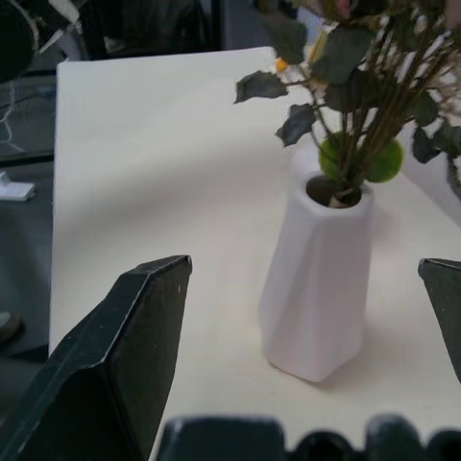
Query: Is the tall vase more than 3.1 in wide, edge to edge?
Result: no
